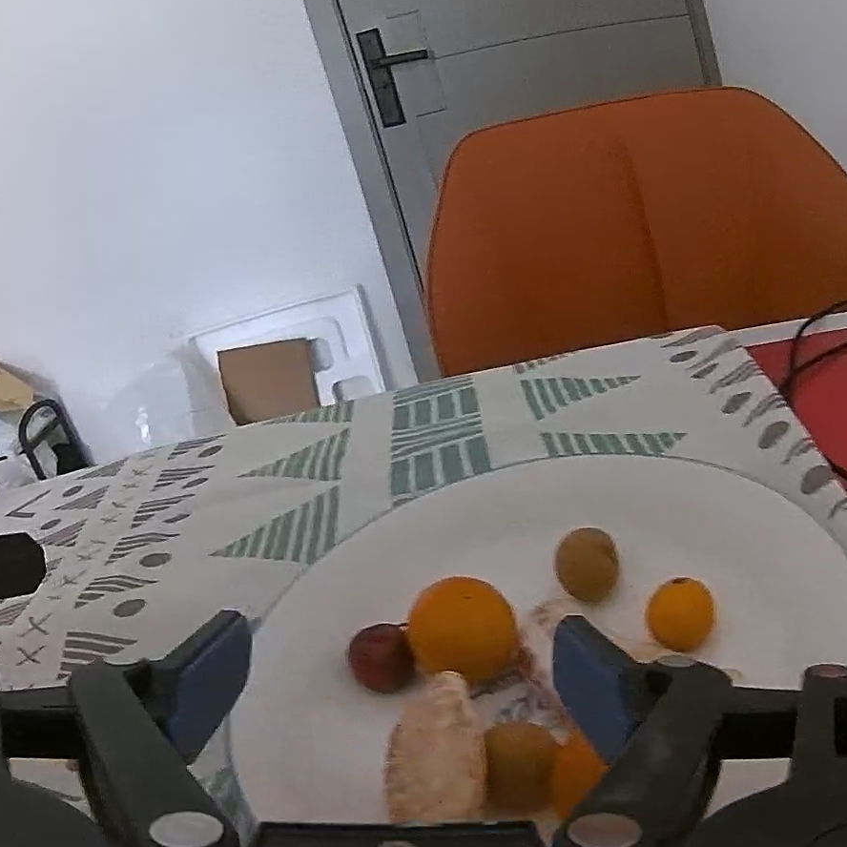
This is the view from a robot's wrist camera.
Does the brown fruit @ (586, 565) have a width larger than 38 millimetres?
no
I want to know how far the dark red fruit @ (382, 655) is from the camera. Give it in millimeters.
242
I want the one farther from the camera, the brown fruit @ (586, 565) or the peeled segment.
brown fruit
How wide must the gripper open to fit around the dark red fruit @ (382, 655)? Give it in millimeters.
23
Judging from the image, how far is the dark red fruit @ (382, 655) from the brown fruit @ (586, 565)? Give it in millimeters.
81
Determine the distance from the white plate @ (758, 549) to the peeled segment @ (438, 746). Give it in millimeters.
129
